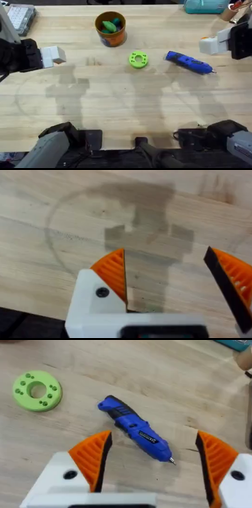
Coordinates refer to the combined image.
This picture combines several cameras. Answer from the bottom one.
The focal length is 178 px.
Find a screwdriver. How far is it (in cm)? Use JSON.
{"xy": [134, 429], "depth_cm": 38.5}
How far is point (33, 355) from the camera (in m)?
0.394
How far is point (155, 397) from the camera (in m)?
0.453
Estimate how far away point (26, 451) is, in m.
0.366
